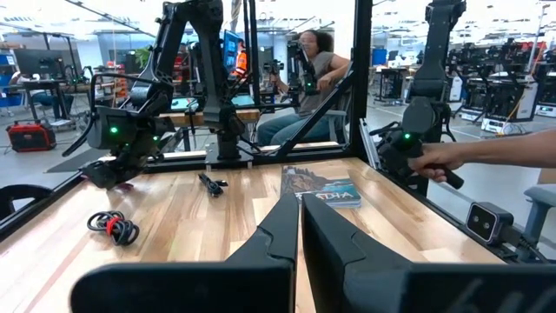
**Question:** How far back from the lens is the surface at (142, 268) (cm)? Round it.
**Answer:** 4 centimetres

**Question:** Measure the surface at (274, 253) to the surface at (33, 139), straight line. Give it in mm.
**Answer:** 5077 millimetres

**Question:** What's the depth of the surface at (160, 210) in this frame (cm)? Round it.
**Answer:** 54 centimetres

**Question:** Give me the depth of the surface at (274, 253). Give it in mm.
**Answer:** 63 millimetres

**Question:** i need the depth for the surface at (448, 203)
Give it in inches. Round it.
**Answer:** 90 inches

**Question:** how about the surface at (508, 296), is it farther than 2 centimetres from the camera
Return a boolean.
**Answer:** true

